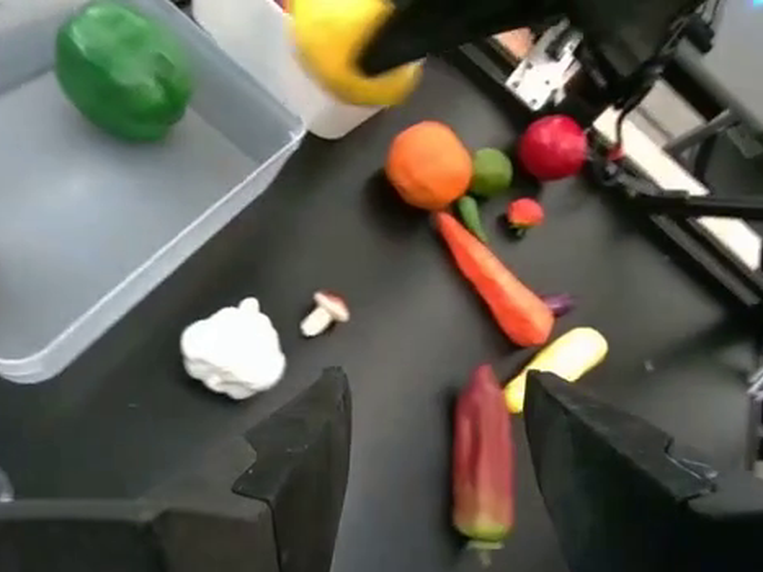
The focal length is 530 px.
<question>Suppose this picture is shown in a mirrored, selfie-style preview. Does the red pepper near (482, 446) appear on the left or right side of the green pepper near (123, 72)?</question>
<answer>left</answer>
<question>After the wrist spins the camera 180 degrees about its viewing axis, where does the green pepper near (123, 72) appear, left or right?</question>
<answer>right</answer>
